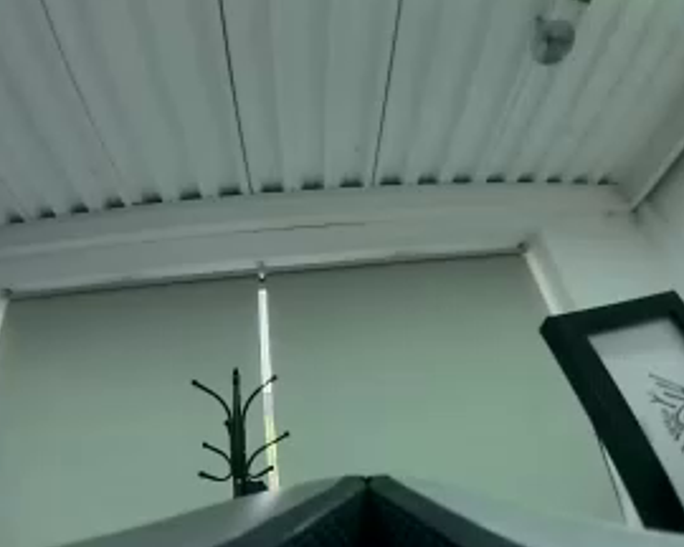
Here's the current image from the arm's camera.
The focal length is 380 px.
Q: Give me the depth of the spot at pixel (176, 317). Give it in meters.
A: about 2.082 m
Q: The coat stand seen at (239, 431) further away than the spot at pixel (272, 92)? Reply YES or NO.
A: NO
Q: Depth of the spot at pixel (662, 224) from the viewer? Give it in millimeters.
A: about 2230 mm
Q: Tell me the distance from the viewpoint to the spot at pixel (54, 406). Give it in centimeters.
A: about 174.6 cm
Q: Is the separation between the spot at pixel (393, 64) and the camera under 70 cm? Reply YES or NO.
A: NO
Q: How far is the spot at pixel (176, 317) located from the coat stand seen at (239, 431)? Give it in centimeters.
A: about 104.4 cm
